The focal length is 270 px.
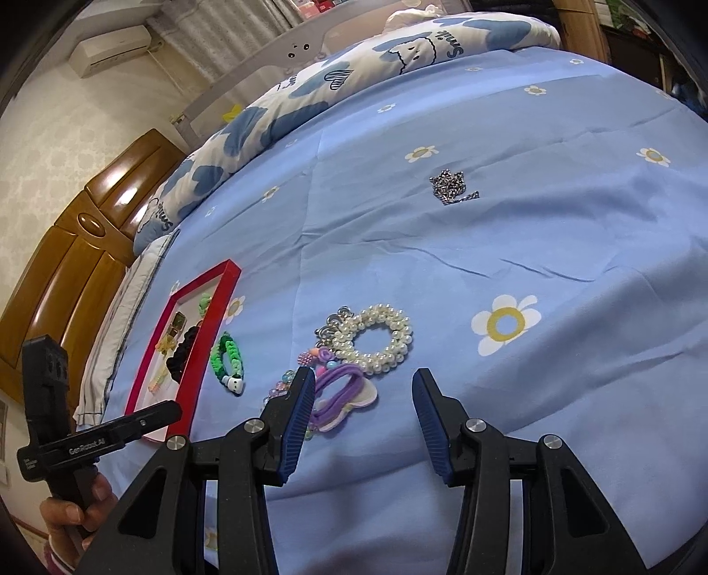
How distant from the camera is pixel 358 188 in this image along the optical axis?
1.171ft

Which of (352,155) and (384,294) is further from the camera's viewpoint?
(352,155)

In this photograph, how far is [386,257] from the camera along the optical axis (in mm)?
253

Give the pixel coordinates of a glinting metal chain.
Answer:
[452, 186]

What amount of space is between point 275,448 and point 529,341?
0.134 metres

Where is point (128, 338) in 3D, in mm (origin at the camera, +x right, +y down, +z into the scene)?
(-692, 103, 589)

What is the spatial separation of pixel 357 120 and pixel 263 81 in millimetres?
1191

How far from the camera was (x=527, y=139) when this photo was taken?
0.255 meters

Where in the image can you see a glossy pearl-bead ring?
[376, 339]

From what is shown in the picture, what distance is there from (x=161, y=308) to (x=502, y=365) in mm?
680

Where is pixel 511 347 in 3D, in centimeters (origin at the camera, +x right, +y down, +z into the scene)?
(8.5, 2.5, 13.5)

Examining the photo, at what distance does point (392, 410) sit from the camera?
0.165m

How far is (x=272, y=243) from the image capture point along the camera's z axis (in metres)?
0.389

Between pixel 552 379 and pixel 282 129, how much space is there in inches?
38.46

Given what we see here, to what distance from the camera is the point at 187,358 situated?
0.973 feet

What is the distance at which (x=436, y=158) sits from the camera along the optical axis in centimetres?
31.6

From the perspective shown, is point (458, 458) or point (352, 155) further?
point (352, 155)

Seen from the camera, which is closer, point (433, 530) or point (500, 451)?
point (500, 451)

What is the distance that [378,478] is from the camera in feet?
0.440
